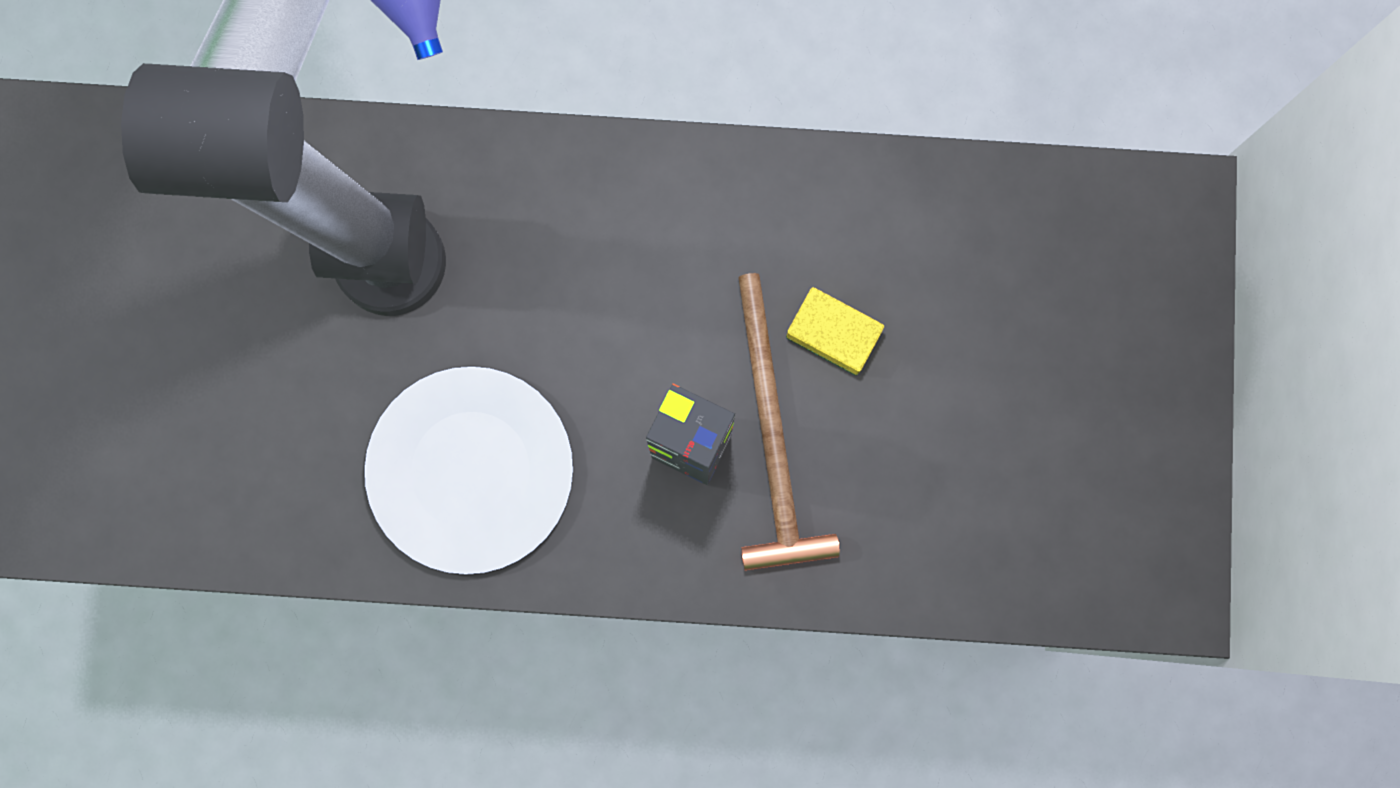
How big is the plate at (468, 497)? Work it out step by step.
Real span ≈ 23.9 cm
Endpoints: (468, 367), (468, 573)
Apparent span = 573 - 367 = 206 px
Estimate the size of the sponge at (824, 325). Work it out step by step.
Real span ≈ 9.5 cm
Endpoints: (798, 311), (870, 350)
Apparent span = √((870 - 798)² + (350 - 311)²) = 82 px
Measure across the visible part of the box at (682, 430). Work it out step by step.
Real span ≈ 7.7 cm
Endpoints: (656, 418), (724, 450)
Apparent span = √((724 - 656)² + (450 - 418)²) = 75 px
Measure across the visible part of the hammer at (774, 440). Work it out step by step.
Real span ≈ 34.1 cm
Endpoints: (750, 273), (792, 563)
Apparent span = √((792 - 750)² + (563 - 273)²) = 293 px
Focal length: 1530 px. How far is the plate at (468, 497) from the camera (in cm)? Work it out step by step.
Distance = focal length × real span / apparent span = 1530 × 23.9 / 206 = 177.5 cm
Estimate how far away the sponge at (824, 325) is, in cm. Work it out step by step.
Distance = focal length × real span / apparent span = 1530 × 9.5 / 82 = 177.3 cm
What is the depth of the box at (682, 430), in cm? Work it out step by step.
Distance = focal length × real span / apparent span = 1530 × 7.7 / 75 = 157.1 cm
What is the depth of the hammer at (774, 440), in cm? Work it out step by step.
Distance = focal length × real span / apparent span = 1530 × 34.1 / 293 = 178.1 cm
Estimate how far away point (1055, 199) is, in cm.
183.1
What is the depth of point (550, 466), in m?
1.771
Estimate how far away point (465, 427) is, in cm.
178.6
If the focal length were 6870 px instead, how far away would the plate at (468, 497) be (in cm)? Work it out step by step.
Distance = focal length × real span / apparent span = 6870 × 23.9 / 206 = 797.1 cm
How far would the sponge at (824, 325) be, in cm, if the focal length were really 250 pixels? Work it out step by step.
Distance = focal length × real span / apparent span = 250 × 9.5 / 82 = 29.0 cm
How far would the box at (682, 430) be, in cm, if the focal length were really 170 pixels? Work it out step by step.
Distance = focal length × real span / apparent span = 170 × 7.7 / 75 = 17.5 cm
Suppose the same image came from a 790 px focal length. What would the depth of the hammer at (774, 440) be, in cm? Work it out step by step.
Distance = focal length × real span / apparent span = 790 × 34.1 / 293 = 91.9 cm
